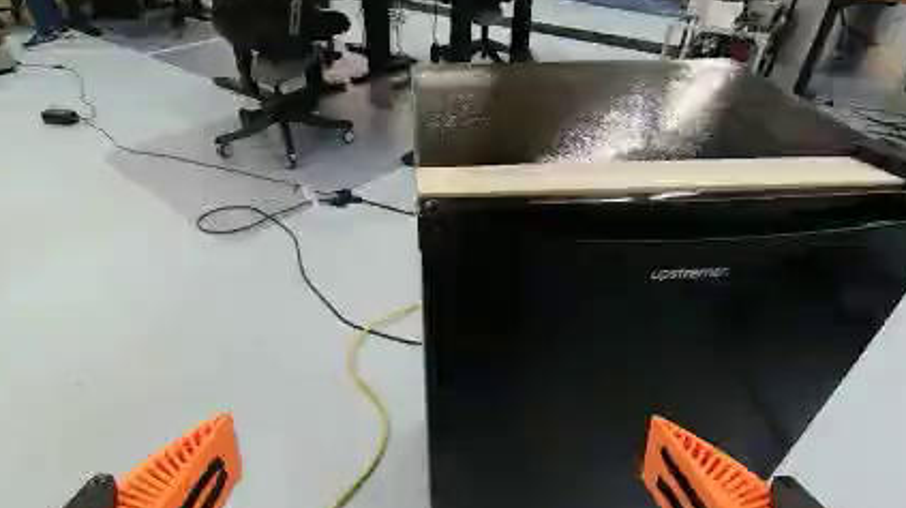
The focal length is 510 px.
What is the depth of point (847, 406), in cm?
125.4
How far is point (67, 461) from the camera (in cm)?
114.0
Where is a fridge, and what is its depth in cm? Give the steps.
Location: (615, 399)
Edges: (422, 339), (886, 321)
Apparent size = sqrt((886 - 422)^2 + (339 - 321)^2) = 464 px
Real size ≈ 45.2 cm
Depth = focal length * real size / apparent size = 510 * 45.2 / 464 = 49.7 cm
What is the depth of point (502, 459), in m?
0.602
